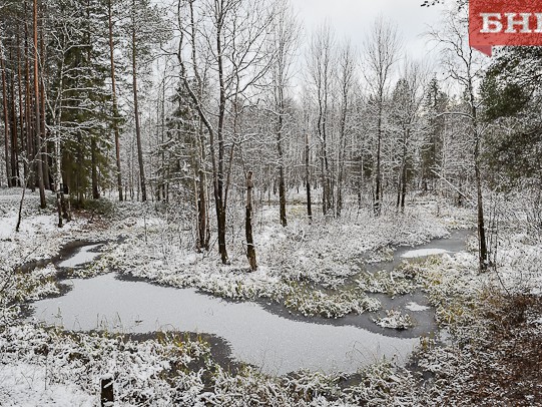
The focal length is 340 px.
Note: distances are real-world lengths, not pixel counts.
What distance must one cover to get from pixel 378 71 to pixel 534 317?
2165 cm

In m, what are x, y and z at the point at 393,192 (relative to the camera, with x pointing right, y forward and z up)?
(13.90, 38.63, 1.21)

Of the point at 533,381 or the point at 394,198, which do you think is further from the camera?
the point at 394,198

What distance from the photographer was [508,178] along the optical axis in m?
8.47

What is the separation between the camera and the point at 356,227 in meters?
20.4

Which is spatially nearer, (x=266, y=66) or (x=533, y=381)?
(x=533, y=381)

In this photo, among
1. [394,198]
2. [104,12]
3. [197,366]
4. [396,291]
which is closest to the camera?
[197,366]

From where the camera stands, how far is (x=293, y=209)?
104 feet

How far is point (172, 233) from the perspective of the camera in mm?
18723

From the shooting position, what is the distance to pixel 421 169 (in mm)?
44808

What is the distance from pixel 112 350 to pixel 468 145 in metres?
30.8

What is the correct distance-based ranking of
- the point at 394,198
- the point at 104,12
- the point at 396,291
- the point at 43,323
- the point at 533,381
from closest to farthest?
the point at 533,381 < the point at 43,323 < the point at 396,291 < the point at 104,12 < the point at 394,198

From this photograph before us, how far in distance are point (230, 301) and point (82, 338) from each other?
14.0 ft

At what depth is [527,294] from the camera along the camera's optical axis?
31.0 feet

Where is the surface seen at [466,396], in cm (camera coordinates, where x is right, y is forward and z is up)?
(330, 575, -326)

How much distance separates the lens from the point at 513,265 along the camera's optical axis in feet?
39.9

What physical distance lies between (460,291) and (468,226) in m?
16.6

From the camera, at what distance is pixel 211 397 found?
19.5ft

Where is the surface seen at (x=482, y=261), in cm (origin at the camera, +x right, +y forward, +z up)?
(786, 1267, -214)

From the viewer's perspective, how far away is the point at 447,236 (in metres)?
21.2

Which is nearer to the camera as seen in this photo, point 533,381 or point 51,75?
point 533,381

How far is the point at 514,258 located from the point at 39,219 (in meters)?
23.3

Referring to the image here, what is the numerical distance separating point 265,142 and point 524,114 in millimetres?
8906
